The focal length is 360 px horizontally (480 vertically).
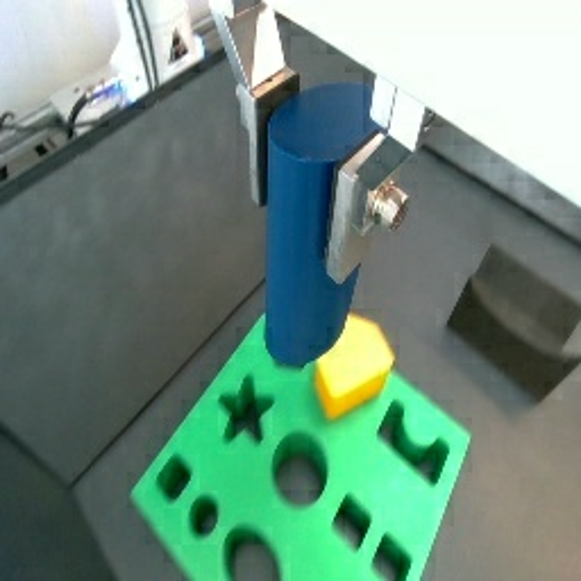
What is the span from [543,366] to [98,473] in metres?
0.489

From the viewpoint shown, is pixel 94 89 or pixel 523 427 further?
pixel 94 89

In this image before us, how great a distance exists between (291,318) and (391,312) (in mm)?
330

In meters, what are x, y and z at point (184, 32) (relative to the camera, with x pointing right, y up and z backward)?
(-0.157, 0.312, -0.563)

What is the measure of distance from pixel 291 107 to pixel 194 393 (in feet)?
1.100

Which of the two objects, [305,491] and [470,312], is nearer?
[305,491]

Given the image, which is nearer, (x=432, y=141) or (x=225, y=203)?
(x=225, y=203)

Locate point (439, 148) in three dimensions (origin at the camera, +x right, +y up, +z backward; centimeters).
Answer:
(26.6, 18.5, -60.4)

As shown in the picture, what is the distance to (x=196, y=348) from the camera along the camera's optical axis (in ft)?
1.452

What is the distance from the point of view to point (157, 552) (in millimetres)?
344

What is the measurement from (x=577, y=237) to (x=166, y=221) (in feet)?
1.878

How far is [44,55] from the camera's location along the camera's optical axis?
73.9cm

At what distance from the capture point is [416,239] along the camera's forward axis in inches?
20.83

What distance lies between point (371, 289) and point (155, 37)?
426 millimetres

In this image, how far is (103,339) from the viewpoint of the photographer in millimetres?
384

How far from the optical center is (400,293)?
484 mm

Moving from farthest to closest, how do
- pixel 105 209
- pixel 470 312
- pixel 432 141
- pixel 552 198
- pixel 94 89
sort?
pixel 94 89 > pixel 432 141 > pixel 552 198 > pixel 470 312 > pixel 105 209

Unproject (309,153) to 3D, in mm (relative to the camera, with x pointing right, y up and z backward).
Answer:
(9, 36, -122)

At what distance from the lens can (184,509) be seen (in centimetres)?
31.6

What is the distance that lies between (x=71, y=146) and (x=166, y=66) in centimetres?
22.8

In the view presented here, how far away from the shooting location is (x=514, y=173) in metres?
0.550

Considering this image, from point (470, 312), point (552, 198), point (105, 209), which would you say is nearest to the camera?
point (105, 209)

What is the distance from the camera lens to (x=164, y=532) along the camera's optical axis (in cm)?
30.8
